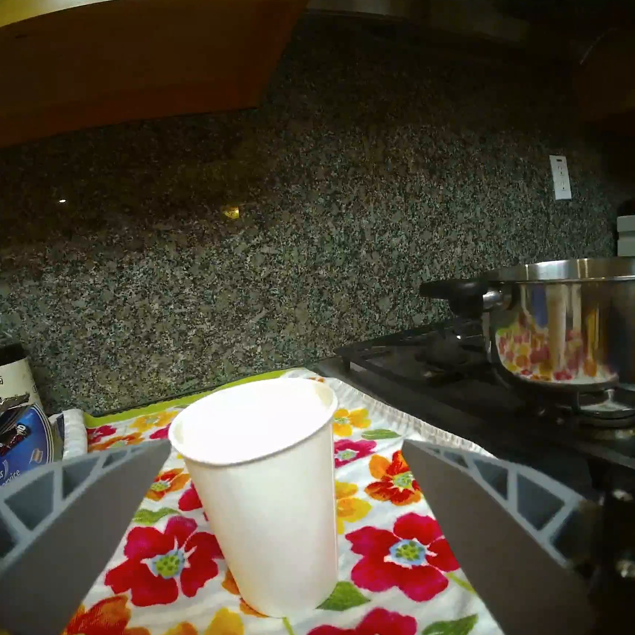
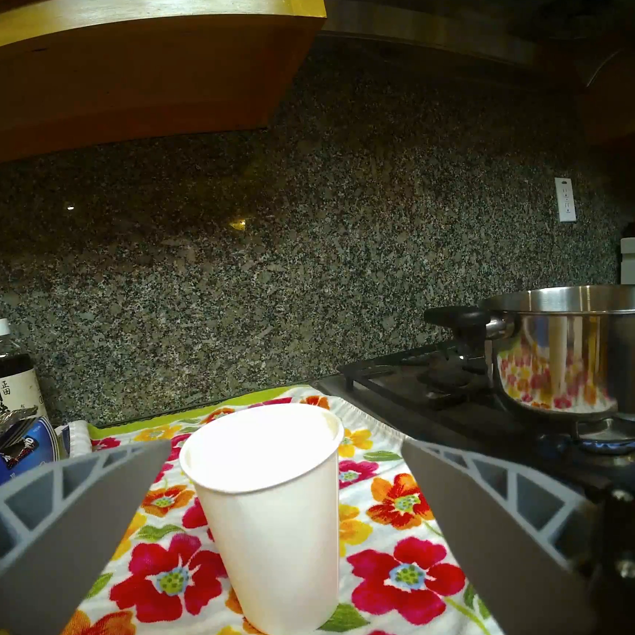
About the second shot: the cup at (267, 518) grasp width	65 mm
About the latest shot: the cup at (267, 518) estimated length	124 mm
